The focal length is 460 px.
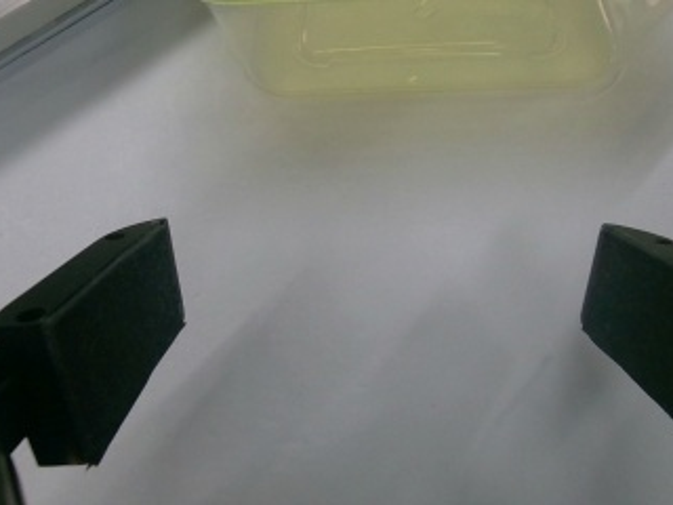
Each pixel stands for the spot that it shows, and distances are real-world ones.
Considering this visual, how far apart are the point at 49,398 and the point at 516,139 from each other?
0.449 ft

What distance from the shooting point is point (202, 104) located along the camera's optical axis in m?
0.159

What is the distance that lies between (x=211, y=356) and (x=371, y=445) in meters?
0.047

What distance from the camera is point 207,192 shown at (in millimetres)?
143

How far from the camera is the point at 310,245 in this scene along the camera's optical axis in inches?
5.22

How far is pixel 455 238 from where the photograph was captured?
13.0 centimetres

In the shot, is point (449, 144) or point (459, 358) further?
point (449, 144)

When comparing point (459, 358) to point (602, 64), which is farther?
point (602, 64)

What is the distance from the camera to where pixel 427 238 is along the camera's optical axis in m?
0.131

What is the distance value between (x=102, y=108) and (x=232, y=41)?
0.052 meters

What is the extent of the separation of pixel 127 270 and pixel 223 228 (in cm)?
6.0

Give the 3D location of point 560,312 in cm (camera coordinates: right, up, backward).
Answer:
(5.9, -1.6, -11.9)

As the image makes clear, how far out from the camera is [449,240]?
13.0cm

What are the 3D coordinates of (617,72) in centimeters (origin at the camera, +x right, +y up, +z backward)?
(9.5, 6.1, -15.1)

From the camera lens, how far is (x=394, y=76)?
0.157 meters

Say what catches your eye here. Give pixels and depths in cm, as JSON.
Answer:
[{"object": "yellow-green lidded container", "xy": [421, 49], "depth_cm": 16.2}]

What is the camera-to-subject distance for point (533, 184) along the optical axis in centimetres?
13.6

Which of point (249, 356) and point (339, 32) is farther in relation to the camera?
point (339, 32)
